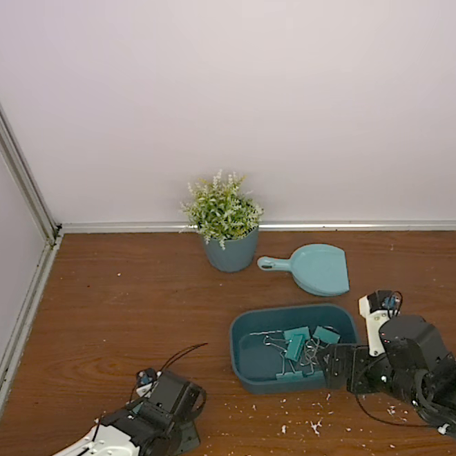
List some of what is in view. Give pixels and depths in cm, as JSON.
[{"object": "potted green plant", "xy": [220, 208], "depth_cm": 102.9}]
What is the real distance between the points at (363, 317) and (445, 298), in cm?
46.9
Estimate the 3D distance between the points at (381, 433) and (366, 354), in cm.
27.8
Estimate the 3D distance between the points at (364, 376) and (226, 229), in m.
0.463
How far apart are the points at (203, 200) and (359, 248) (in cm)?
39.7
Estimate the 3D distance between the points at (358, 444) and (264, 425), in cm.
17.2
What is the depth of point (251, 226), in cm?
105.0
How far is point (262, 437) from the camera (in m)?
0.898
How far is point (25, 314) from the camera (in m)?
1.141
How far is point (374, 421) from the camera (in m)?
0.619
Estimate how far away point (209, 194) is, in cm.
101.7
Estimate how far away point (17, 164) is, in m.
1.091
